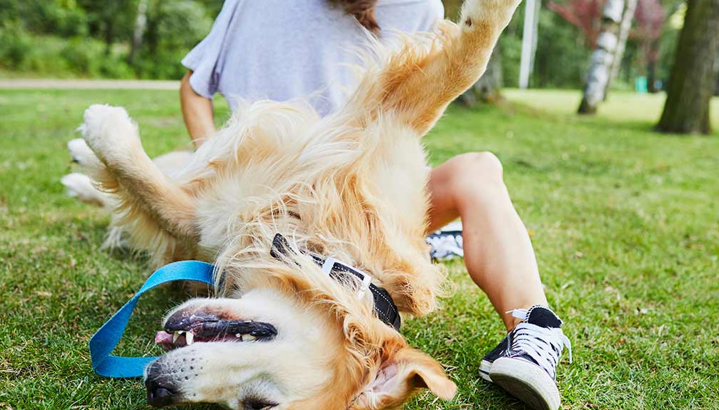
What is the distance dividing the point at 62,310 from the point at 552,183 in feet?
15.1

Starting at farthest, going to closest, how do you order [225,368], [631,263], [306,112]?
[631,263], [306,112], [225,368]

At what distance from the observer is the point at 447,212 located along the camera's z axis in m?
2.67

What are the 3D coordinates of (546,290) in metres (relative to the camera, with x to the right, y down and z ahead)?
(1.00, 0.46, 3.13)

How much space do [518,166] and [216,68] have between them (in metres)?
4.27

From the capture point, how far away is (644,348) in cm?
253

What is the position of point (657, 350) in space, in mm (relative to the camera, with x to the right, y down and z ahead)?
(1293, 630, 2523)

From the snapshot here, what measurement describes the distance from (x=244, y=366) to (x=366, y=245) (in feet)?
2.15

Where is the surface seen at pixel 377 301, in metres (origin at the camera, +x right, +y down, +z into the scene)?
(0.06, 0.34, 2.08)

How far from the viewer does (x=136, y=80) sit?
65.1ft

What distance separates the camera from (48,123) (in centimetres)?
814

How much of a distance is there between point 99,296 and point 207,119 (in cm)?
104

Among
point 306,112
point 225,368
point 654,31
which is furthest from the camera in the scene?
point 654,31

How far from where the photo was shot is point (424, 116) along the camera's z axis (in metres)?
2.52

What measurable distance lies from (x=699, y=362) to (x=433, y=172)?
4.54ft

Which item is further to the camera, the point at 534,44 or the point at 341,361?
the point at 534,44

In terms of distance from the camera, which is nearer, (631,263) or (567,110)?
(631,263)

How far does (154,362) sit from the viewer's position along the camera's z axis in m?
1.75

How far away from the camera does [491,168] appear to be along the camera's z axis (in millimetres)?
2618

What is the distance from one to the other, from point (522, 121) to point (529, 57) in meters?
27.6

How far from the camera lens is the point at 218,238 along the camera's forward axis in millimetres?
2410

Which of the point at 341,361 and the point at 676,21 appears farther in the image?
the point at 676,21

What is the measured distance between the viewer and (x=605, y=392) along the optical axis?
221 cm
